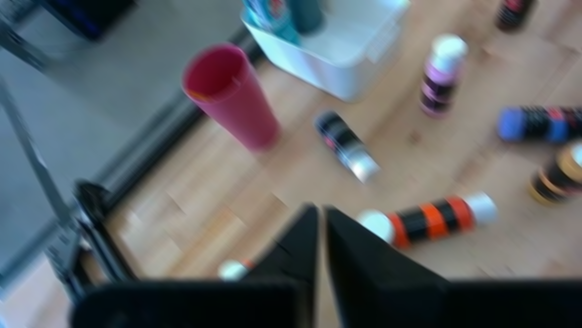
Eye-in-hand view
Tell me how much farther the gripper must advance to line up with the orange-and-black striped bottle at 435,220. 0.153 m
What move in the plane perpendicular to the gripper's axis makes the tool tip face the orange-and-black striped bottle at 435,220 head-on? 0.126 m right, 0.089 m down
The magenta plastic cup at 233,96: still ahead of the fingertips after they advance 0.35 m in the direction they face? no
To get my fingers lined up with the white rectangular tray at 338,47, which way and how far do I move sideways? 0.057 m right
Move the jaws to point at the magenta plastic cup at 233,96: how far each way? 0.073 m left, 0.020 m up
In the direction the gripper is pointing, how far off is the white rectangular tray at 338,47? 0.384 m
